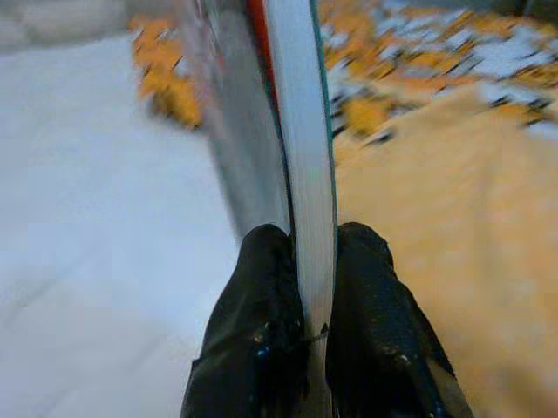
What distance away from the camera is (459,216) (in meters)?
0.242

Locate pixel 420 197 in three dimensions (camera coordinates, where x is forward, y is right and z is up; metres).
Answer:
(0.257, 0.104, 0.006)

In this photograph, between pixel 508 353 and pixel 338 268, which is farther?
pixel 508 353

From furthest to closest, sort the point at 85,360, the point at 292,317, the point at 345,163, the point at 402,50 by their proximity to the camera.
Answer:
the point at 402,50
the point at 345,163
the point at 85,360
the point at 292,317

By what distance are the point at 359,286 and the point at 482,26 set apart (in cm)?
99.6

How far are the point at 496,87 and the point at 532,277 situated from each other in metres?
0.399

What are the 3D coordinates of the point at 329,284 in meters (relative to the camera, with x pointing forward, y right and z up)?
(0.068, 0.010, -0.015)

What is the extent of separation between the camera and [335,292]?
66 millimetres

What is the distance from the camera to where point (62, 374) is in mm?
235

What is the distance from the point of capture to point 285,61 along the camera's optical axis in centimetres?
6.1

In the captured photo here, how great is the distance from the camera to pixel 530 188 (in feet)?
0.829

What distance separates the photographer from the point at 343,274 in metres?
0.065

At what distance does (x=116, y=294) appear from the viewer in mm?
281

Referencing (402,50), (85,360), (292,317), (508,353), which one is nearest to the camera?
(292,317)

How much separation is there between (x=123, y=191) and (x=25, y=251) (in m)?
0.108

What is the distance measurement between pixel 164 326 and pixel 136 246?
99 millimetres

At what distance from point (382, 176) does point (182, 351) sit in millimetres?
193

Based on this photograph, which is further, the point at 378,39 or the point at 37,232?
the point at 378,39

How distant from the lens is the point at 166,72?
0.696 m

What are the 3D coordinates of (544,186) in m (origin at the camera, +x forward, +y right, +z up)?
(0.252, 0.191, 0.014)

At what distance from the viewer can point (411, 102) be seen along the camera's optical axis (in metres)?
0.409

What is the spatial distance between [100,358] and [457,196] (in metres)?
0.273

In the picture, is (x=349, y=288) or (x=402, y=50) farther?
(x=402, y=50)
